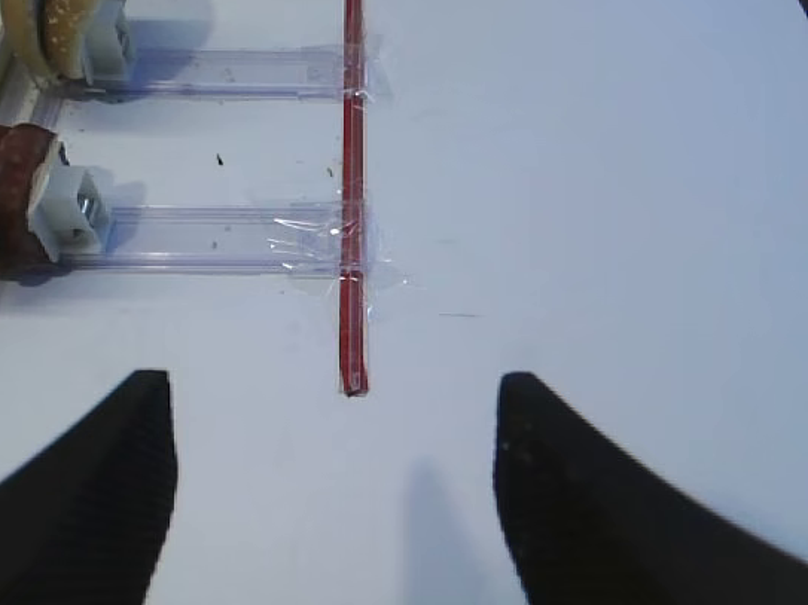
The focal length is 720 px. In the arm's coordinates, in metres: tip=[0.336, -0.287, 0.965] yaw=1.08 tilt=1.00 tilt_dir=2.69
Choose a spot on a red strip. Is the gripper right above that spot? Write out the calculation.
Red strip: pixel (354, 159)
Where the gripper would land: (357, 599)
Error right in the image ≈ 0.001 m
Error up in the image ≈ 0.204 m
Image right, in the arm's axes = (cos(yaw), sin(yaw)) = (cos(1.08), sin(1.08)) = (0.471, 0.882)
Image up, in the arm's axes = (-sin(yaw), cos(yaw)) = (-0.882, 0.471)
Move = error right · image right + error up · image up = 0.001 · (0.471, 0.882) + 0.204 · (-0.882, 0.471) = (-0.179, 0.097) m
Goal = tip + move = (0.336, -0.287) + (-0.179, 0.097) = (0.157, -0.190) m
Length of the move = √((-0.179)² + 0.097²) = 0.204 m
Lined up (within 0.02 m)? 0.204 ≥ 0.02, so no
